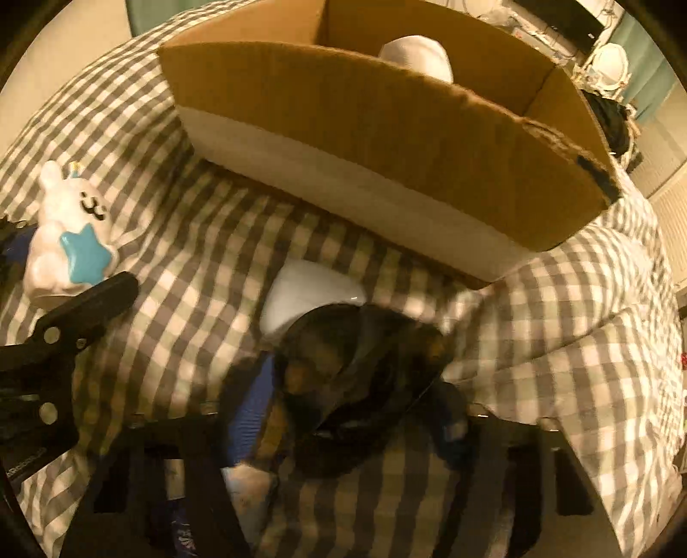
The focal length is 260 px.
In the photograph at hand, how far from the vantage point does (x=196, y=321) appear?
13.4cm

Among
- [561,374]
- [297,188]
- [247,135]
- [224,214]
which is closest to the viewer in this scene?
[561,374]

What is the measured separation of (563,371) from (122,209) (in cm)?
26.1

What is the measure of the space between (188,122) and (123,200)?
6.8 cm

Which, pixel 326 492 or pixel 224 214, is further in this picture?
pixel 224 214

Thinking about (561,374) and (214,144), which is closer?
(561,374)

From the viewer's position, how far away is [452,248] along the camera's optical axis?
123 millimetres

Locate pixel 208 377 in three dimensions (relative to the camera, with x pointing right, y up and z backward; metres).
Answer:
(-0.071, -0.047, -0.122)

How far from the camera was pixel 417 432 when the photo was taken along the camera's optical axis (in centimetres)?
9.4

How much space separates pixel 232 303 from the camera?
0.14m

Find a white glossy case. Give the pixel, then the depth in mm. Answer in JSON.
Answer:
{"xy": [309, 298], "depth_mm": 134}

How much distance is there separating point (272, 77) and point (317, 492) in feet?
0.56

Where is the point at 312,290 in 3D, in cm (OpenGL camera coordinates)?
(-1.6, -0.1, -13.6)

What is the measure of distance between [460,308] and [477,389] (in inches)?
2.19

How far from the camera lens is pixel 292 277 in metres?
0.14

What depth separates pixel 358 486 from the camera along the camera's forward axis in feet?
0.29

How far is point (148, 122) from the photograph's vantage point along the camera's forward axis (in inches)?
5.22

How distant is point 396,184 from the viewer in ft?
0.33
